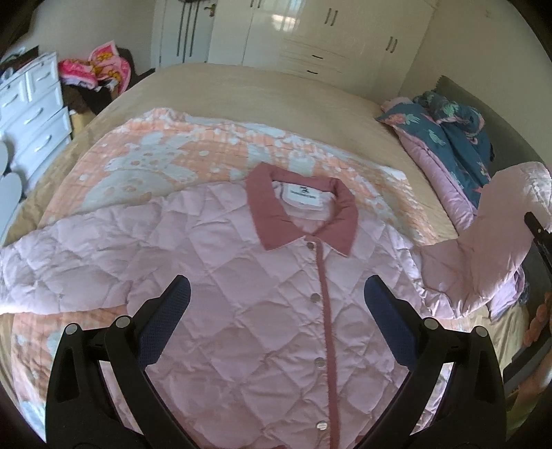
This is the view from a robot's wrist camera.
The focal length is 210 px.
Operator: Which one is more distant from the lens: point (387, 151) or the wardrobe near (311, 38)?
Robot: the wardrobe near (311, 38)
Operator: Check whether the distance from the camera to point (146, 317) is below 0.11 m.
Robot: yes
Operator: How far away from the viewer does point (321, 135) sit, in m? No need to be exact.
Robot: about 0.72 m
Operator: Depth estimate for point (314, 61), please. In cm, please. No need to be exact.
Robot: about 192 cm
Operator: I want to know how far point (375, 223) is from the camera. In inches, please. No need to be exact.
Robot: about 17 in
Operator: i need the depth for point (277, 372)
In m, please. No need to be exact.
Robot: about 0.23 m
